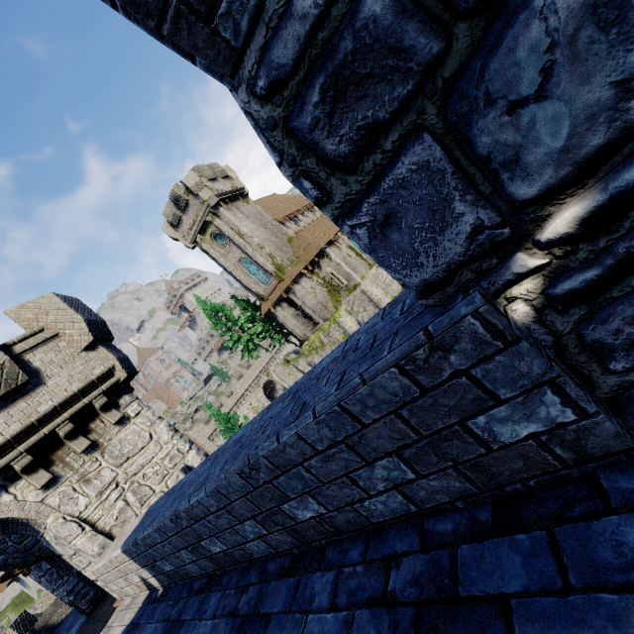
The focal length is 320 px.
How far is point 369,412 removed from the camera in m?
1.82

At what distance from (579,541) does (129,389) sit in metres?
11.9

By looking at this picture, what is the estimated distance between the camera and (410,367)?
158 centimetres

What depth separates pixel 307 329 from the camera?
35.3 meters

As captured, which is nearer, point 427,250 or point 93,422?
point 427,250

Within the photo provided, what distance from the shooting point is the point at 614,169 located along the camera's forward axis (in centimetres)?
112

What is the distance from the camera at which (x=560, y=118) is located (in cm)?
110

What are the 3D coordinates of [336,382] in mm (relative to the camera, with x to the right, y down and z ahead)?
(126, 430, 2068)

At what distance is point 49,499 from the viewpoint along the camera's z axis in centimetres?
739

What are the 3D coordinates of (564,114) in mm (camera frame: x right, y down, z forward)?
(852, -698, 1093)

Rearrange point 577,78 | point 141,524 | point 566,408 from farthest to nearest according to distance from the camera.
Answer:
point 141,524, point 566,408, point 577,78

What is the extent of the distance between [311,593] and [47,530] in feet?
27.5

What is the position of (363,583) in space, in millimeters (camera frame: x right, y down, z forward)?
(311, 1801, 2139)

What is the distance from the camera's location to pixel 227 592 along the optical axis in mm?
3561

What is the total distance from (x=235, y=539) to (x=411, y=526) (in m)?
2.18

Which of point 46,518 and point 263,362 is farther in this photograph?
point 263,362

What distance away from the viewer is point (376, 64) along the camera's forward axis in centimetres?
120

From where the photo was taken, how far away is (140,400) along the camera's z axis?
9898 mm

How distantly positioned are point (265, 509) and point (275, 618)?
781 mm

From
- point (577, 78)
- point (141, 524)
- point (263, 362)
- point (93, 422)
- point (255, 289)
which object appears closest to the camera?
point (577, 78)

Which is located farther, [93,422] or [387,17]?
[93,422]

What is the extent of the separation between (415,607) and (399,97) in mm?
2511

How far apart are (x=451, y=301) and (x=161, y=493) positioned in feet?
32.9
